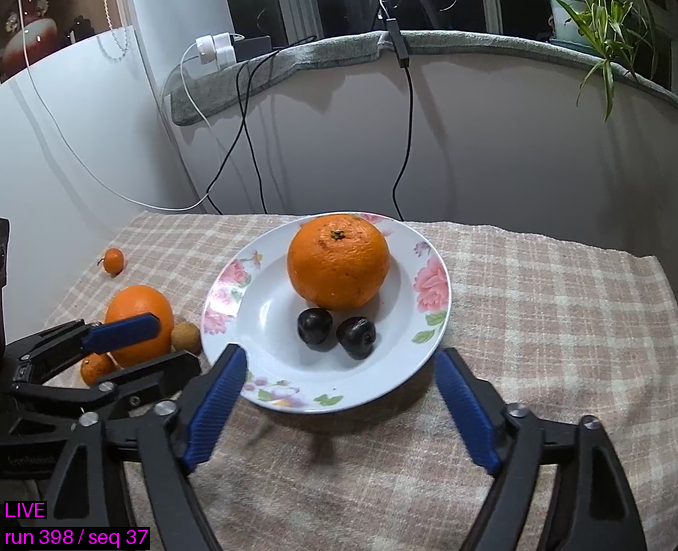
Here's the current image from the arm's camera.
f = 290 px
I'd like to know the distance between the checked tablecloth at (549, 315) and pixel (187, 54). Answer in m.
0.765
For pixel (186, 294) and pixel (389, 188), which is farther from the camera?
pixel (389, 188)
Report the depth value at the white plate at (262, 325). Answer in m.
0.216
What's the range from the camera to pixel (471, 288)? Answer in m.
0.216
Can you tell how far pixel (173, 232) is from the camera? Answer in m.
0.370
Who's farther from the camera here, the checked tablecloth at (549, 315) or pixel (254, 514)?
checked tablecloth at (549, 315)
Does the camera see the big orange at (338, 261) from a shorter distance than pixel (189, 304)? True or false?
True
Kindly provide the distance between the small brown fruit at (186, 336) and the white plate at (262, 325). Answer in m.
0.064
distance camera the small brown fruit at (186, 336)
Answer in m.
0.204
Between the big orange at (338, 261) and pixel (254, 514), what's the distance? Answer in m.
0.166
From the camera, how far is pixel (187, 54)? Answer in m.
0.435
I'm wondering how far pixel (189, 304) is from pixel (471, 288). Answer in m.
0.257
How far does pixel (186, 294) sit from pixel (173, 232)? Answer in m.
0.152
